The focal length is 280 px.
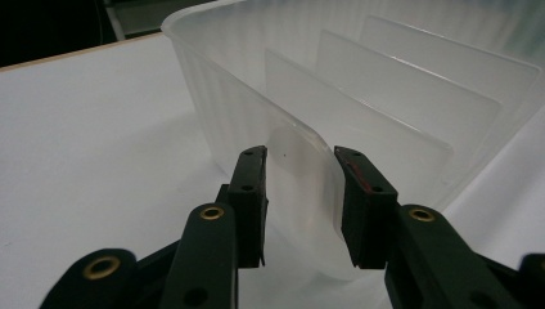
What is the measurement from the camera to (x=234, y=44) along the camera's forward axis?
195 mm

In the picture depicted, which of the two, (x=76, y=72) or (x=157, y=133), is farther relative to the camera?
(x=76, y=72)

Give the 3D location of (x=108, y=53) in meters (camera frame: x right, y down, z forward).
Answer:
(-0.188, -0.116, 0.317)

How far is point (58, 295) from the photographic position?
0.165 ft

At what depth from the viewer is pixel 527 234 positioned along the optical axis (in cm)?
16.0

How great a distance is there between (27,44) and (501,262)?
1.77 m

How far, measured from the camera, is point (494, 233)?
16.0cm

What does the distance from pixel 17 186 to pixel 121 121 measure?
80mm

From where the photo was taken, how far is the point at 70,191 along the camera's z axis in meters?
0.18

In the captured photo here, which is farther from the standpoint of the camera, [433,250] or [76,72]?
[76,72]

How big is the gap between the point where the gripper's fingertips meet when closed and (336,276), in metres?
0.06

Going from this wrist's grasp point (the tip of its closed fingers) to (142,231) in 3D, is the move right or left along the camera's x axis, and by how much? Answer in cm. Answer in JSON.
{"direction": "left", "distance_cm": 8.4}

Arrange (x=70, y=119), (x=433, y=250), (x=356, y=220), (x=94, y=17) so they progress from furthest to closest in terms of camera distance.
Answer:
(x=94, y=17) → (x=70, y=119) → (x=356, y=220) → (x=433, y=250)

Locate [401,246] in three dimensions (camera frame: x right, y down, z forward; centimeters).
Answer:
(3.1, 2.2, 6.7)

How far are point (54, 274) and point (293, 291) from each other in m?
0.12

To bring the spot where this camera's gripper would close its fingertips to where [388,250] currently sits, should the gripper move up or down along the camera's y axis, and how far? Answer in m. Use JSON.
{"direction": "down", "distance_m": 0.018}

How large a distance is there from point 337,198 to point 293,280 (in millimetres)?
70

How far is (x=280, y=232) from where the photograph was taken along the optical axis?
0.508 feet

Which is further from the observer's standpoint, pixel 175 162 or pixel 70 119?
pixel 70 119

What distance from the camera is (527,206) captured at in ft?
0.57

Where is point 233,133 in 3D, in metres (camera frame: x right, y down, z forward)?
(-0.021, -0.011, 0.148)

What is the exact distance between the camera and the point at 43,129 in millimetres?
221

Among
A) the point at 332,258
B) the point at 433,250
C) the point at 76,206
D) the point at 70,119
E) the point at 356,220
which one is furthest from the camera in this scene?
the point at 70,119

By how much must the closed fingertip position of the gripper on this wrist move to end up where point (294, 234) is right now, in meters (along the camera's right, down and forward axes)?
(0.002, 0.035, 0.034)

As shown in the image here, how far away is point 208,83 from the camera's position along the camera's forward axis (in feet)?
0.46

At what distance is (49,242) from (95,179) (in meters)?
0.05

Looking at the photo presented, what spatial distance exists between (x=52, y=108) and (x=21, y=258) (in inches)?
5.74
